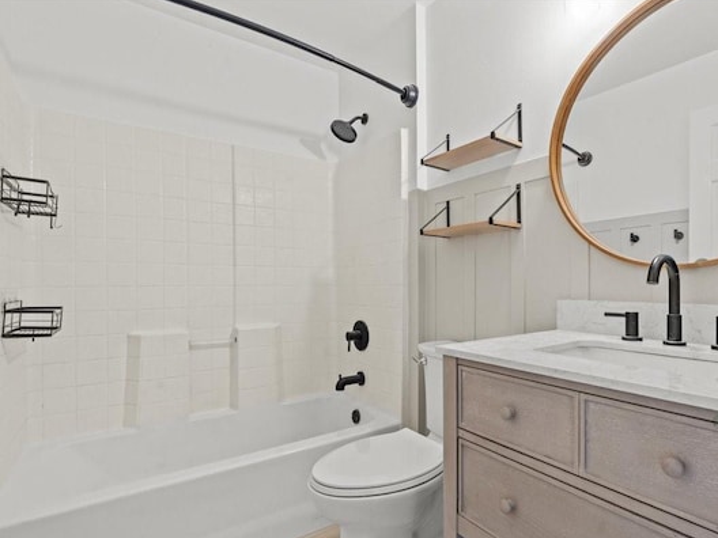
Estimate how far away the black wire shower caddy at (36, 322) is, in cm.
156.1
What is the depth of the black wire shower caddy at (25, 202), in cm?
160.2
